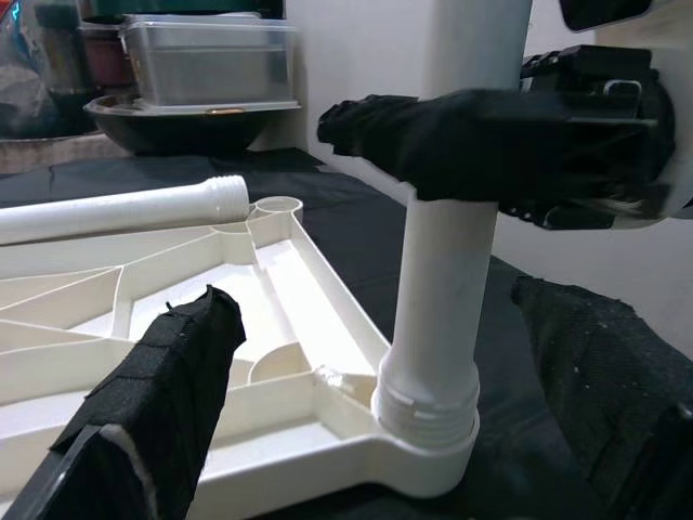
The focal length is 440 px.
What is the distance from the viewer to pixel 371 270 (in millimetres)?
425

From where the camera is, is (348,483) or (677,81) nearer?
(677,81)

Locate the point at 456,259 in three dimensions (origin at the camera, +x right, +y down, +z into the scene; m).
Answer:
(0.042, 0.001, 0.174)

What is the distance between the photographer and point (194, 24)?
703 millimetres

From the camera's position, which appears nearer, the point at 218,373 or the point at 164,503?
the point at 164,503

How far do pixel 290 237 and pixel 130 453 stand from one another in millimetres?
405

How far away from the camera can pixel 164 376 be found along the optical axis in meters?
0.069

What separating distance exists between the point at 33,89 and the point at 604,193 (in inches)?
44.08

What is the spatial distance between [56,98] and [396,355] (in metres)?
1.056

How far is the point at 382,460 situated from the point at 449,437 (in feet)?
0.115

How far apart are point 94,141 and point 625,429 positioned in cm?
109.9

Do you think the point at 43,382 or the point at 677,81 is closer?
the point at 677,81

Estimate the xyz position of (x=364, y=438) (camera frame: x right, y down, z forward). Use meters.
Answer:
(0.007, 0.085, 0.207)

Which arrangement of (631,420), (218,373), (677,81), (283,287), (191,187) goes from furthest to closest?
(191,187), (283,287), (677,81), (218,373), (631,420)

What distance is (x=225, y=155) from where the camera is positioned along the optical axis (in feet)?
2.658

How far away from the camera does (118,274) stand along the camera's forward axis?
0.348m

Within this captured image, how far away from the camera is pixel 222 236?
1.379 feet

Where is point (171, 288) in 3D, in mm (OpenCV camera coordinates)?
(-152, 27, 377)

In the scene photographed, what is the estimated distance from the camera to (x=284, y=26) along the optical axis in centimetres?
76.5

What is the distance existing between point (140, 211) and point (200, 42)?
41.5cm

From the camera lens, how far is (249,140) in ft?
2.754

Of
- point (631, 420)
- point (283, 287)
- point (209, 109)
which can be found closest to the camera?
point (631, 420)

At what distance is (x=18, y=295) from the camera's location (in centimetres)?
33.9
